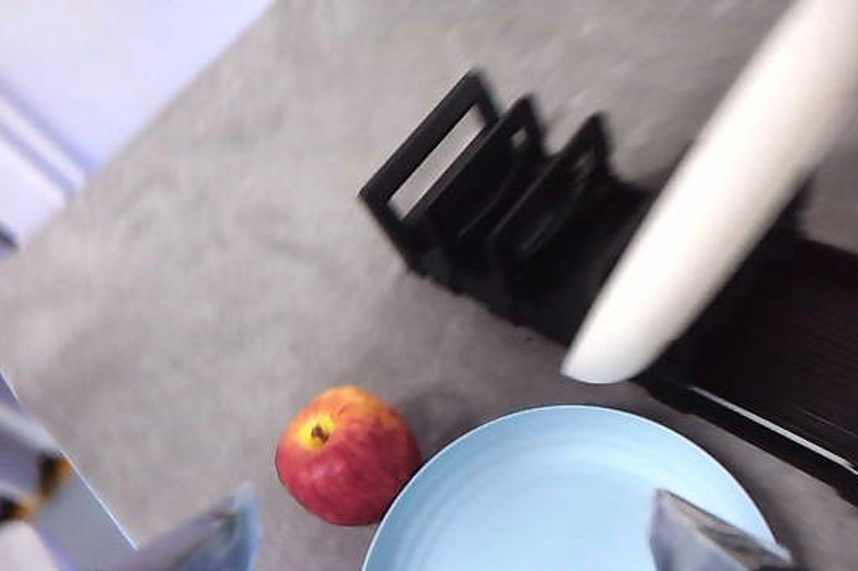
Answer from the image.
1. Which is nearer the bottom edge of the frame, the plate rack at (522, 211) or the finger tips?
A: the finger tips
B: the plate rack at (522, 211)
A
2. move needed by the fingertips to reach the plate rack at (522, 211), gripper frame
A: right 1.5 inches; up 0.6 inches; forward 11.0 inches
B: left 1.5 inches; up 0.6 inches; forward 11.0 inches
A
